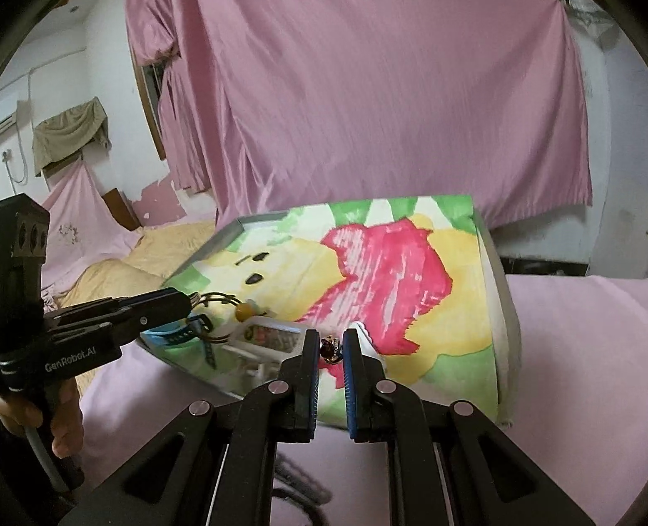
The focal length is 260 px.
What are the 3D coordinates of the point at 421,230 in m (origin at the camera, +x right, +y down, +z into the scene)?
(0.108, -0.036, 0.268)

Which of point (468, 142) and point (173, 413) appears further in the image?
point (468, 142)

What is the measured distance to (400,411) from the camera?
0.062m

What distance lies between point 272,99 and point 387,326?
3.058ft

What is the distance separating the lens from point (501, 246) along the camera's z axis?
3.178 ft

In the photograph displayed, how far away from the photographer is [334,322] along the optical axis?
209 millimetres

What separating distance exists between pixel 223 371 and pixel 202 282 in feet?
0.526

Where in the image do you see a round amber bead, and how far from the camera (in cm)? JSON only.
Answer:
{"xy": [243, 312], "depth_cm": 21.2}

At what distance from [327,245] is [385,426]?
255 millimetres

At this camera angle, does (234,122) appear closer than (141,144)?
Yes

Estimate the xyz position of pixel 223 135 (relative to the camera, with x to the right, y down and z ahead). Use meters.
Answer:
(-0.411, -0.523, 0.895)

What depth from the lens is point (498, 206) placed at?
0.735m

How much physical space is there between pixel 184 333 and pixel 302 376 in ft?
0.596

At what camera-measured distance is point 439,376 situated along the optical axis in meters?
0.144

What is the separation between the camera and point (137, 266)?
1.355m

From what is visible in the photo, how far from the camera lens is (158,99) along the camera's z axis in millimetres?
1205

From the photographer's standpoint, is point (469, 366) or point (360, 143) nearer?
point (469, 366)

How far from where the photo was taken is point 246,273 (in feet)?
1.001
